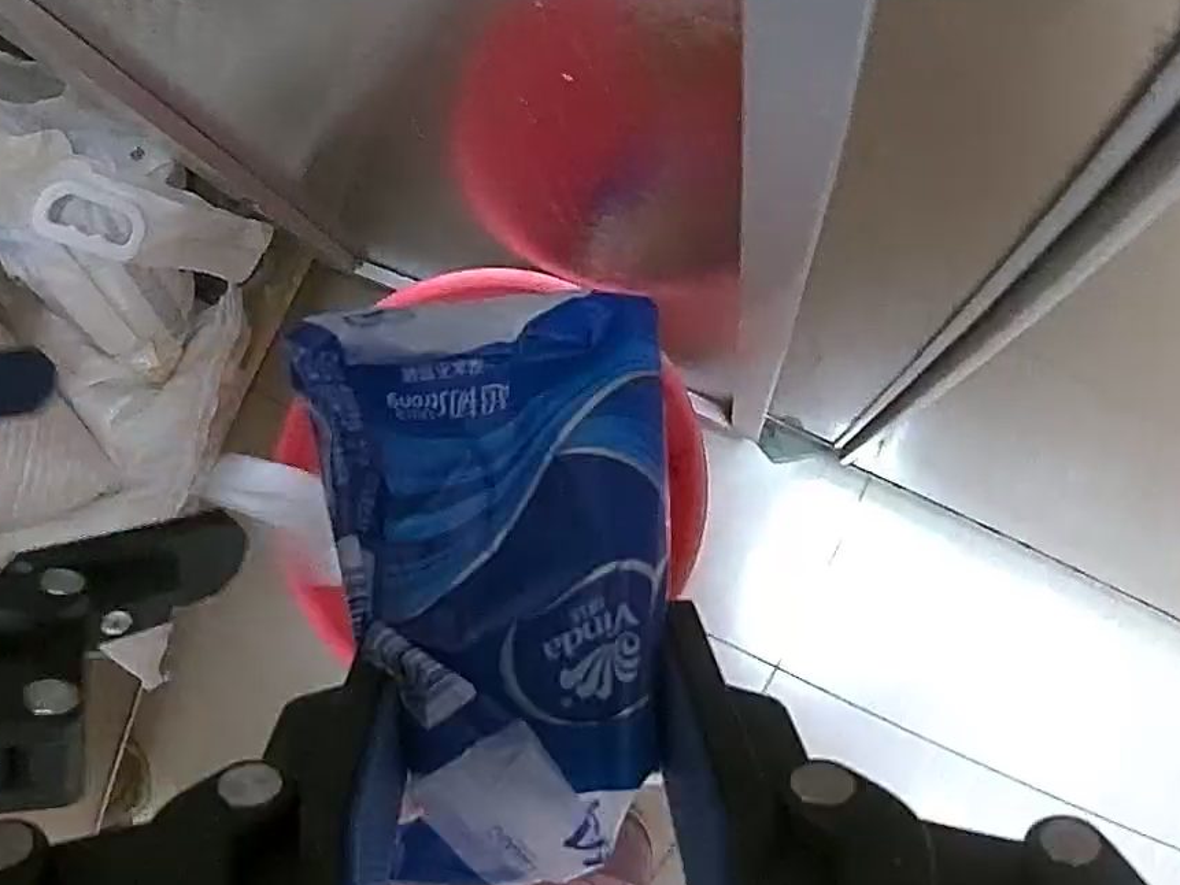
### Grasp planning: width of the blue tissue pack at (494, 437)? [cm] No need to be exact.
About 4 cm

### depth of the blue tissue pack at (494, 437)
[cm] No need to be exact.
About 11 cm

